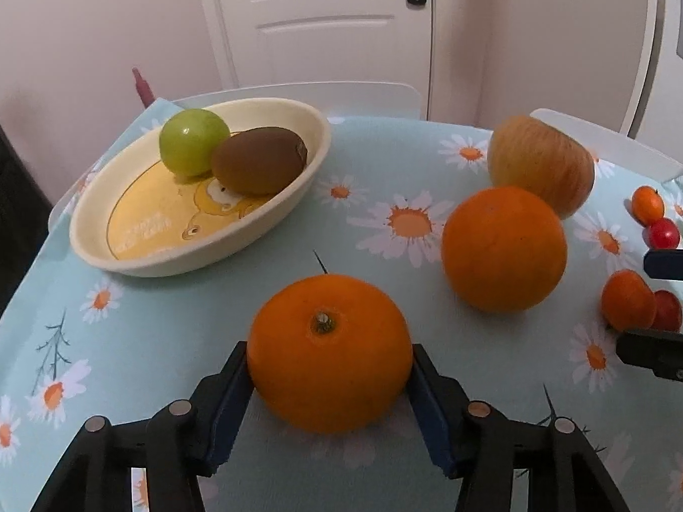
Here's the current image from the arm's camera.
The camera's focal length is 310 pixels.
1. If someone looks at a mirrored copy of this photo, which side, left or right, should they search for the green fruit @ (192, 134)?
right
2. Answer false or true: the large orange @ (328, 346) is to the left of the green fruit @ (192, 134).
false
3. If the camera's view of one object were obstructed by the other after lining them up, which would be doing the obstructing, the large orange @ (328, 346) or the green fruit @ (192, 134)?
the large orange
4. If rows were numbered upward starting from the bottom edge, which of the green fruit @ (192, 134) or the large orange @ (328, 346) would be in a higher-numbered row?
the green fruit
